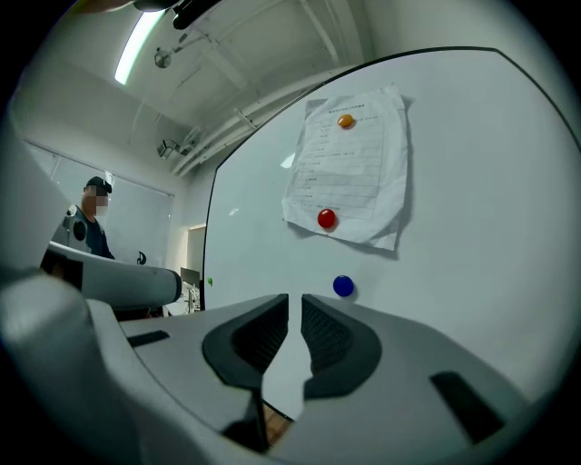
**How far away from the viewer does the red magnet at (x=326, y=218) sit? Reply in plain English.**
Looks like 8.1 in.

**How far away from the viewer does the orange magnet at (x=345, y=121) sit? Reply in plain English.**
Looks like 8.0 in.

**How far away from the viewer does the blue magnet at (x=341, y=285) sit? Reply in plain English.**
Looks like 7.0 in.

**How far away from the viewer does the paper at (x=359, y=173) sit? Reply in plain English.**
Looks like 7.4 in.

